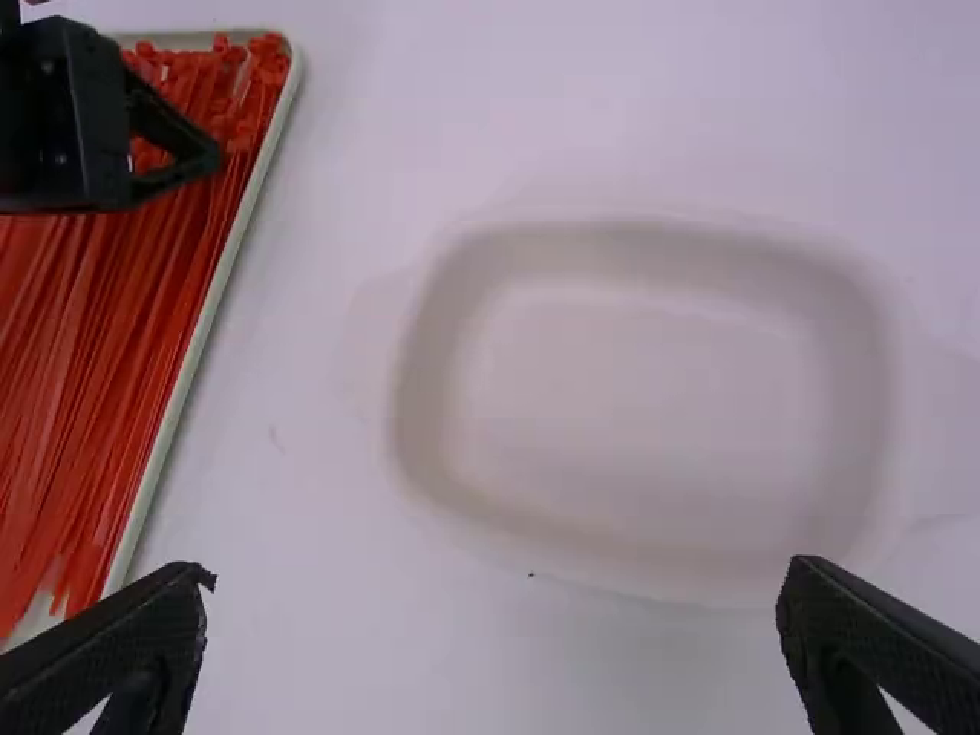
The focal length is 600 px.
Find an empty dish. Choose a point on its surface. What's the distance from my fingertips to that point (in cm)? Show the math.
Where the fingertips would meet: at (496, 594), depth ≈ 9.5 cm
Empty dish: at (643, 398), depth ≈ 25.9 cm
Forward = object depth - fingertip depth = 25.9 - 9.5 = 16.4 cm
Right of the fingertips ≈ 6.5 cm
Down from the fingertips ≈ -2.4 cm
Distance = sqrt(forward^2 + right^2 + down^2) = sqrt(16.4^2 + 6.5^2 + (-2.4)^2) = 17.8 cm
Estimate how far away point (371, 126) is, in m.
0.342
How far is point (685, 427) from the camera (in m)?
0.251
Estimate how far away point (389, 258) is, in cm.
31.3
